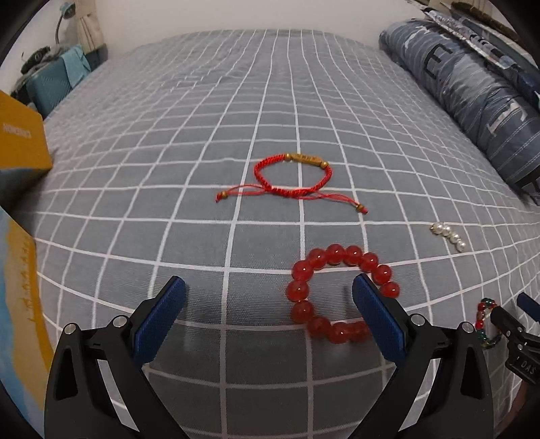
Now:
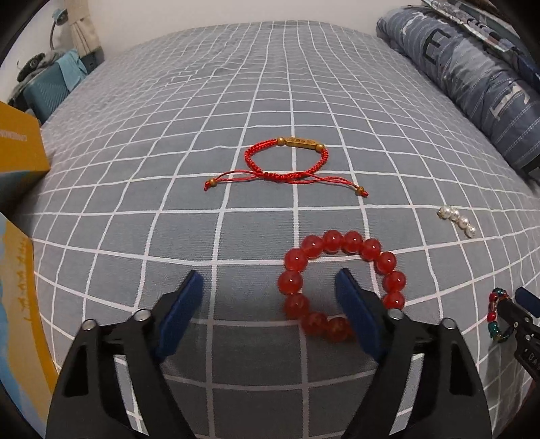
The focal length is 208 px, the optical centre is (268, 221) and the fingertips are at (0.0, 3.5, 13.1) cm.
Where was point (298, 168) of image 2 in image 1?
[304, 184]
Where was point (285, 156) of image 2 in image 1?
[291, 172]
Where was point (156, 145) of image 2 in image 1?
[165, 153]
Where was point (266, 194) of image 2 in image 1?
[274, 208]
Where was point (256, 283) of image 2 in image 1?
[266, 290]
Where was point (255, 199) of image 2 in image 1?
[265, 213]
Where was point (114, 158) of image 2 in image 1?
[122, 162]
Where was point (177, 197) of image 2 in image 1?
[188, 207]
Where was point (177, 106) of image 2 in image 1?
[184, 113]
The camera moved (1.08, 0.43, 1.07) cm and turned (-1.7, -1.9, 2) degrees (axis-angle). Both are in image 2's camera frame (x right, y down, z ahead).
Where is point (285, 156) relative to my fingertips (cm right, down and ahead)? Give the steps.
Match in image 1: (291, 172)
Lens distortion: small
With the camera's turn undone = (291, 172) rotated by (1.7, 1.9, -2) degrees = (296, 164)
Disparity in x = 296 − 285 = 11 px
Pixels from centre = 296 − 268 = 28 px
Depth = (focal length × move right − pixels from centre × move ahead) ÷ disparity = (208 × 1.08 − 28 × 1.07) ÷ 11 = (224.64 − 29.96) ÷ 11 = 194.68 ÷ 11 = 17.7 cm
Right of the camera ≈ 1.5 cm
Down from the camera ≈ -5.7 cm
Offset = (right, down, depth) − fingertips = (1.5, -5.7, 17.7) − (0.0, 3.5, 13.1) = (1.5, -9.2, 4.6) cm
Between the fingers? no
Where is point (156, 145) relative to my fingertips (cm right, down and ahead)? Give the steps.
Match in image 1: (165, 153)
Lens distortion: too large to triangulate
Depth by eye ≈ 18.8 cm
Right of the camera ≈ -11.9 cm
Down from the camera ≈ -8.1 cm
Offset = (right, down, depth) − fingertips = (-11.9, -8.1, 18.8) − (0.0, 3.5, 13.1) = (-11.9, -11.6, 5.7) cm
Between the fingers? no
